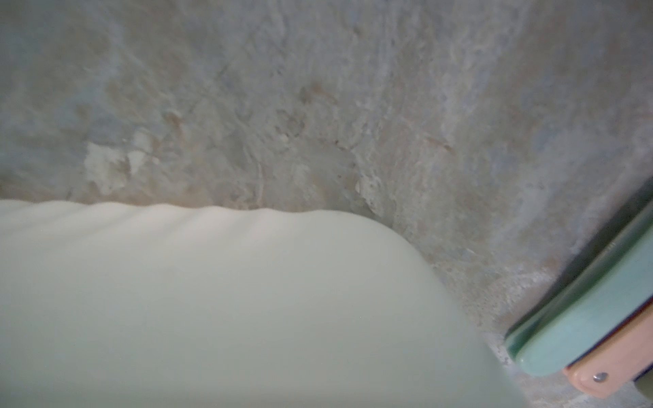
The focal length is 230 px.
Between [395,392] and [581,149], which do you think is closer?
[395,392]

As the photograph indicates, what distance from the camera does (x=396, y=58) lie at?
6.3 cm

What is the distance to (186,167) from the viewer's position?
0.072 m

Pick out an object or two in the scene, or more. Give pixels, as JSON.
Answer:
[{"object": "box wall", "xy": [212, 299]}]

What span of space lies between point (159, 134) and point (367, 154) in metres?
0.063

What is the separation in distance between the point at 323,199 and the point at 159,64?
58 mm

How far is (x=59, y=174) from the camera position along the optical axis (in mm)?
71

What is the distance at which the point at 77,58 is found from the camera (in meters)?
0.061

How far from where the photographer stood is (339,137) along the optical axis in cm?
7.0

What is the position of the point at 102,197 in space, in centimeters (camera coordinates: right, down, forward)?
(-7.5, -0.1, 7.5)

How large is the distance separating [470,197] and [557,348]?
0.271 feet

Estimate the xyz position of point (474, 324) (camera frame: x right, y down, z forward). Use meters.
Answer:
(0.062, 0.050, 0.100)

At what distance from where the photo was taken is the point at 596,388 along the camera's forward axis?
0.353ft

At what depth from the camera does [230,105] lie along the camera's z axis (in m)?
0.066

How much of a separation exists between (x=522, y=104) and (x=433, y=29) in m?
0.034

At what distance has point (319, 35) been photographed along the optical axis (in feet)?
0.198
